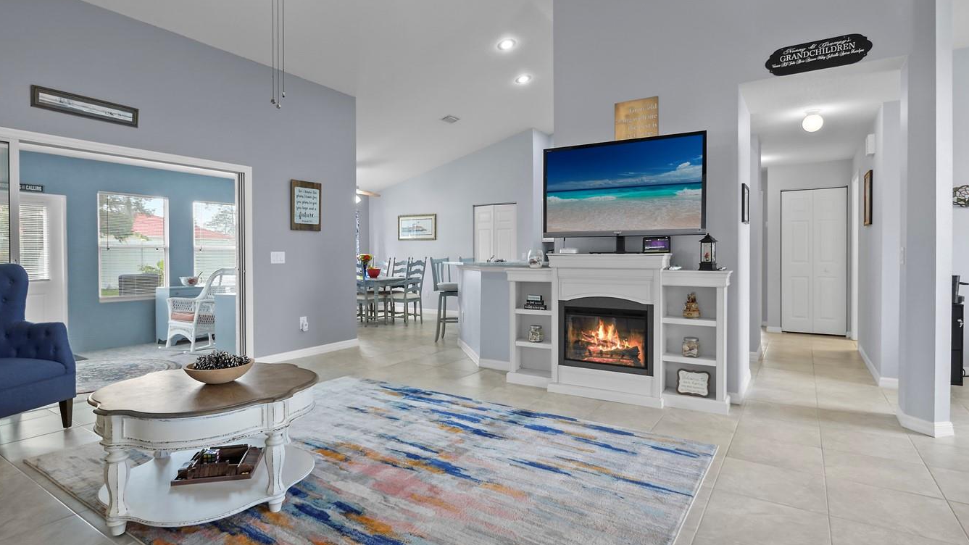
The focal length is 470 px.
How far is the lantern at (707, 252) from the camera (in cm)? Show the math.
Opposite edges: (708, 233), (708, 270)
Real size ≈ 27.8 cm
Size in the image = 270 - 233 = 37 px
Distance = focal length · real size / size in the image = 470 · 27.8 / 37 = 353.1 cm
